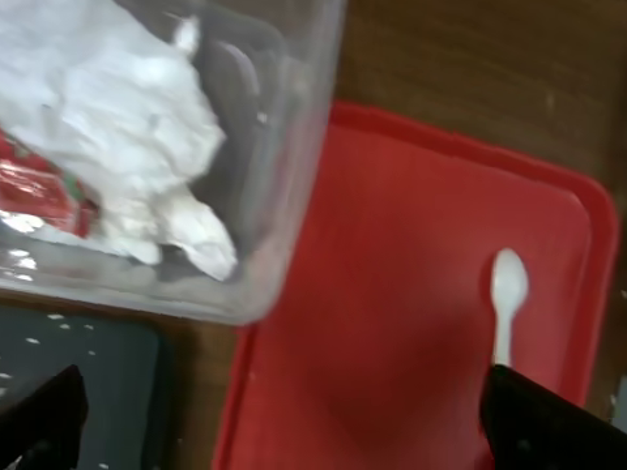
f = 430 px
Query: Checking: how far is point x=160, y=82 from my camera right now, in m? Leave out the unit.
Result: 0.242
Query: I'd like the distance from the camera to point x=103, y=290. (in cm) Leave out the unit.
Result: 18.8
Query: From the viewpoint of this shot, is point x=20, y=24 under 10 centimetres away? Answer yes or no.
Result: No.
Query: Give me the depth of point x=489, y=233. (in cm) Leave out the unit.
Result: 35.1
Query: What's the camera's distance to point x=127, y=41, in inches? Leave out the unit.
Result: 9.3
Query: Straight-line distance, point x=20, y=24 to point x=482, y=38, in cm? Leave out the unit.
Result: 32.6
